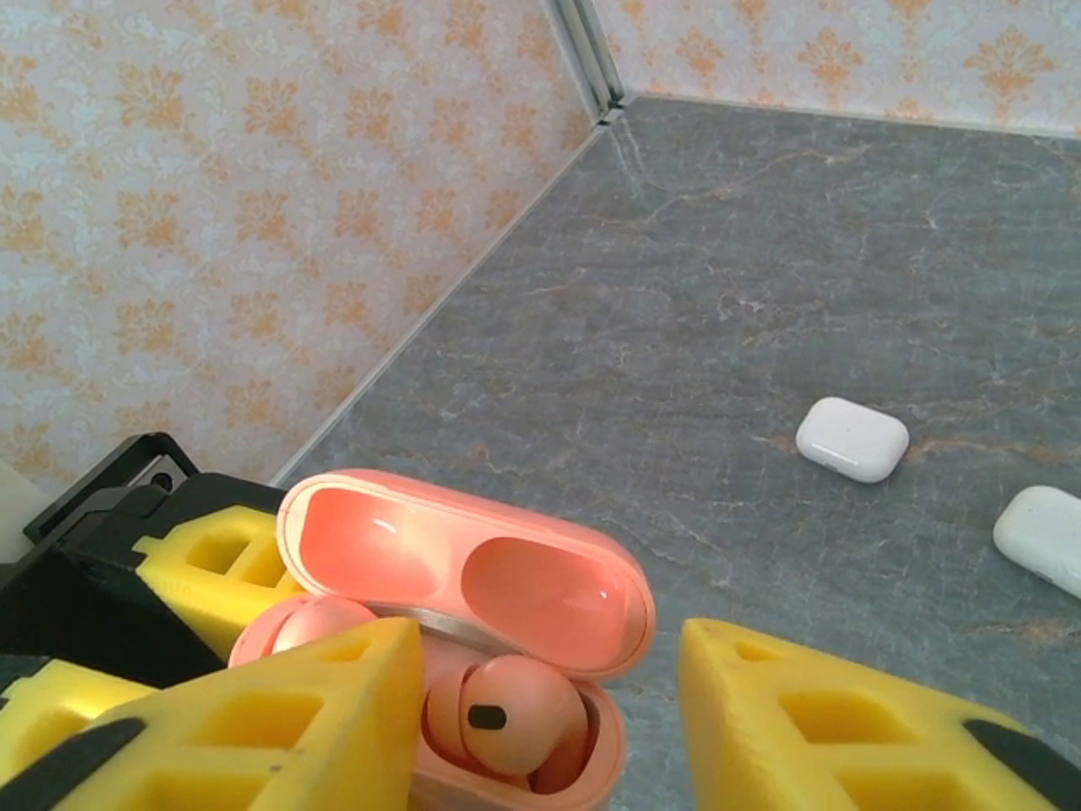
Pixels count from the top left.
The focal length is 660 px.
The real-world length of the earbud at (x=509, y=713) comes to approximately 2.4 centimetres.
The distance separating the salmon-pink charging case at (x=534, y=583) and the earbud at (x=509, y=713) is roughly 2.0 centimetres.
